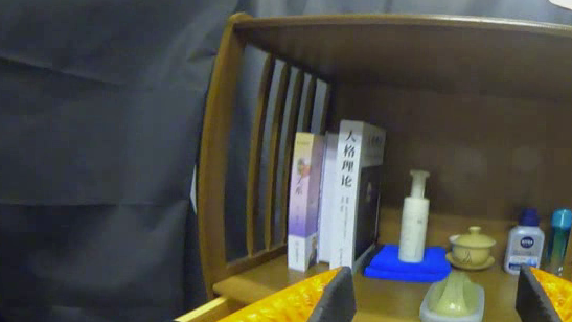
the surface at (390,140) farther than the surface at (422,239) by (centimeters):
12.9
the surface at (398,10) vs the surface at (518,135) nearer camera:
surface at (518,135)
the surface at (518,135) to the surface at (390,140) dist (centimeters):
25.0
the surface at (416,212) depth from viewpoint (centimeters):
51.8
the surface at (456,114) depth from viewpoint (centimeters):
58.3
